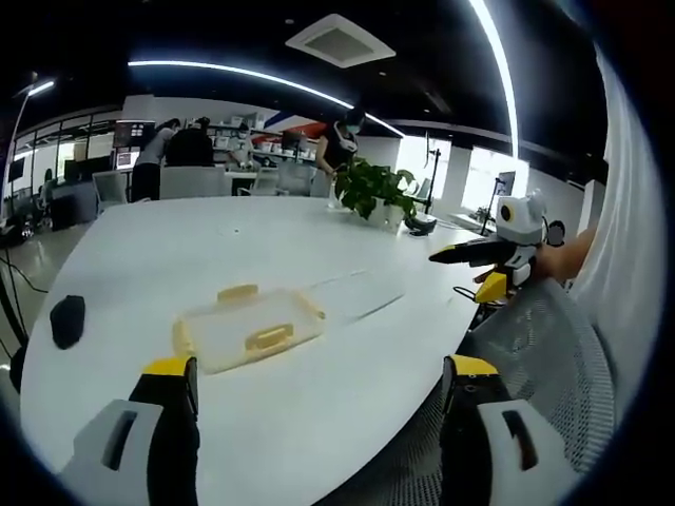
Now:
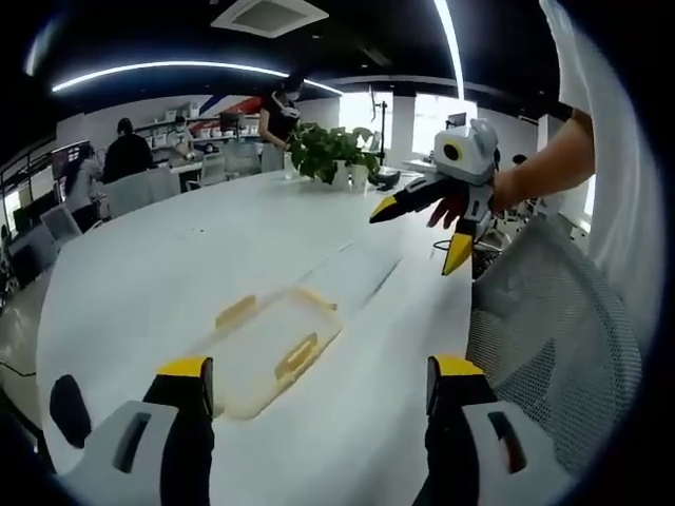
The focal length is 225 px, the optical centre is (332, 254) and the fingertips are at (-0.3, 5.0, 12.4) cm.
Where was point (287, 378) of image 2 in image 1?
[256, 353]
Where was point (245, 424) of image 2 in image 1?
[205, 375]
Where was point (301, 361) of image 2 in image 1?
[272, 342]
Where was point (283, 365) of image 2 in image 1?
[253, 338]
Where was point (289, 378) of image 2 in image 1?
[258, 354]
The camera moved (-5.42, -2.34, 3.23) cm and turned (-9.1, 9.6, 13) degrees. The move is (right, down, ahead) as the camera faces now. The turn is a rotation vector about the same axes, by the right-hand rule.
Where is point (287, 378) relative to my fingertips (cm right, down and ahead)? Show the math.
Match in image 1: (256, 353)
Lens distortion: significant, but it mostly cancels in the depth
Without the rotation = (256, 353) rotated by (9.1, -9.6, -13) degrees = (239, 336)
Disparity in x = 239 − 287 = -48 px
Pixels from centre = 239 − 332 = -93 px
Depth = (focal length × move right − pixels from centre × move ahead) ÷ disparity = (225 × (-5.42) − (-93) × 3.23) ÷ (-48) = (-1219.5 − (-300.39)) ÷ (-48) = -919.11 ÷ (-48) = 19.1 cm
Right of the camera ≈ -4.4 cm
Down from the camera ≈ 12.0 cm
Offset = (right, down, depth) − fingertips = (-4.4, 12.0, 19.1) − (-0.3, 5.0, 12.4) = (-4.1, 7.0, 6.7) cm
If I closed now, would that point be between the fingertips? no
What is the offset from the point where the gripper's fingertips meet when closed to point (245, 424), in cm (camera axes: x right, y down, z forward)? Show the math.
Match in image 1: (205, 375)
Lens distortion: significant, but it mostly cancels in the depth
Without the rotation = (205, 375) rotated by (9.1, -9.6, -13) degrees = (192, 371)
Disparity in x = 192 − 245 = -53 px
Pixels from centre = 192 − 332 = -140 px
Depth = (focal length × move right − pixels from centre × move ahead) ÷ disparity = (225 × (-5.42) − (-140) × 3.23) ÷ (-53) = (-1219.5 − (-452.2)) ÷ (-53) = -767.3 ÷ (-53) = 14.5 cm
Right of the camera ≈ -7.7 cm
Down from the camera ≈ 15.0 cm
Offset = (right, down, depth) − fingertips = (-7.7, 15.0, 14.5) − (-0.3, 5.0, 12.4) = (-7.4, 10.0, 2.1) cm
If I closed now, would that point be between the fingertips? no
